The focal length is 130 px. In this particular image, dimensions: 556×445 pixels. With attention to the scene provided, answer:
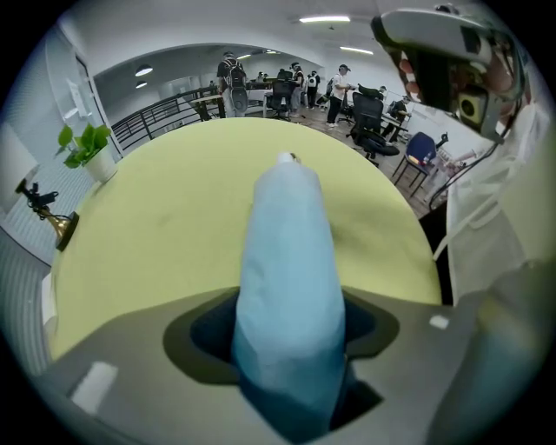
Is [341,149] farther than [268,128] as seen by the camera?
No

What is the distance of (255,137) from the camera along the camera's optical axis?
11.70 inches

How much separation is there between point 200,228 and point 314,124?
146.44 inches

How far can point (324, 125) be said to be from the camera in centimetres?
282.4

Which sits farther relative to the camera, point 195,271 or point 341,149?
point 341,149

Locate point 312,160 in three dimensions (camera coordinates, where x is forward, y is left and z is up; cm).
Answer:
(23.6, -6.1, 12.1)

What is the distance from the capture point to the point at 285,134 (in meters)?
0.32

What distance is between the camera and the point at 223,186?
18.5cm

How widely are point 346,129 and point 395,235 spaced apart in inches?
155.35

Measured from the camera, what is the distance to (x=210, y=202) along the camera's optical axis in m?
0.17

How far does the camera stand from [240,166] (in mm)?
217

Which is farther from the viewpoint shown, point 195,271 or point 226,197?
point 226,197

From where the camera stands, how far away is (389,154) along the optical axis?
3.659 ft

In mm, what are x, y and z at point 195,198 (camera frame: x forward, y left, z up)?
(170, 126, 35)

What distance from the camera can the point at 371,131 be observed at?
3.854 ft

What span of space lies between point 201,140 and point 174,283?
0.37m

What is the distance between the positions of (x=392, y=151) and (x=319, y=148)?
154.0 centimetres

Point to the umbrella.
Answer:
(287, 279)
